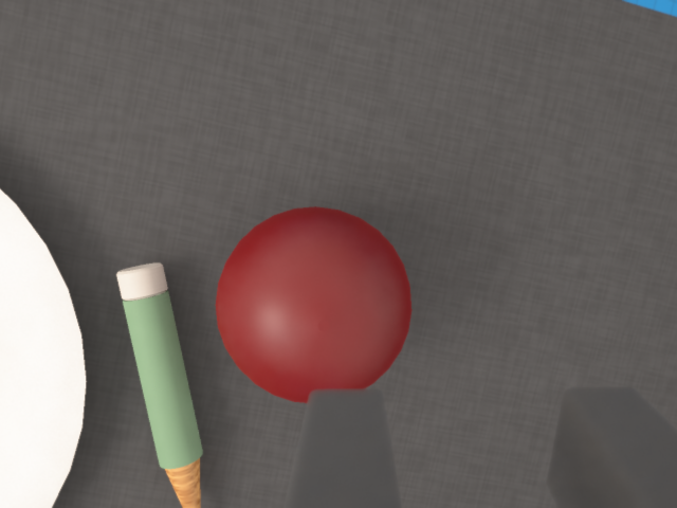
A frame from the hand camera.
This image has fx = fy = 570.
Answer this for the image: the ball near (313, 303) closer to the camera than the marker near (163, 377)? Yep
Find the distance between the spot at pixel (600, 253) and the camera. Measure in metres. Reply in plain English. From the viewpoint of this photo, the spot at pixel (600, 253) is 0.268 metres away.
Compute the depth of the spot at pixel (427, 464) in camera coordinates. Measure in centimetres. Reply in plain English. The spot at pixel (427, 464) has a depth from the camera of 26.9 centimetres.
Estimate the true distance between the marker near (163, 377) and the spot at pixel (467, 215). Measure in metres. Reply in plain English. Measured in 3D, the distance from the marker near (163, 377) to the spot at pixel (467, 215) is 0.149 metres.
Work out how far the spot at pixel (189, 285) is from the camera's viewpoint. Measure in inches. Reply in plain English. The range from the camera to the spot at pixel (189, 285) is 9.7 inches.
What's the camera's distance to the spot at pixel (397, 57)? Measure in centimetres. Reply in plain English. Measured from the camera, the spot at pixel (397, 57) is 24.7 centimetres away.
